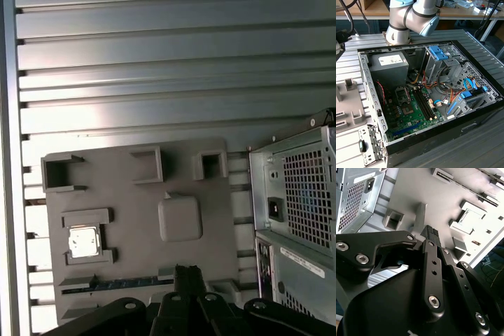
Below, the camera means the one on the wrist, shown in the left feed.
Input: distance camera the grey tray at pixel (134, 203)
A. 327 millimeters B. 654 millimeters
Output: A
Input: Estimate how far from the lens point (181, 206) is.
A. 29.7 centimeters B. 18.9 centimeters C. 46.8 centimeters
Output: B
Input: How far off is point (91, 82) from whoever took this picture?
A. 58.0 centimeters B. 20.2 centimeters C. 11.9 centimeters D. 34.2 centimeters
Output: D
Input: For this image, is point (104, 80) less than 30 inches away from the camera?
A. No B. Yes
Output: B
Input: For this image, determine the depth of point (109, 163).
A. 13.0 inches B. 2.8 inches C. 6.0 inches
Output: A
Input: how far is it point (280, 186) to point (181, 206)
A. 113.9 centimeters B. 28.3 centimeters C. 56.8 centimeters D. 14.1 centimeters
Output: D
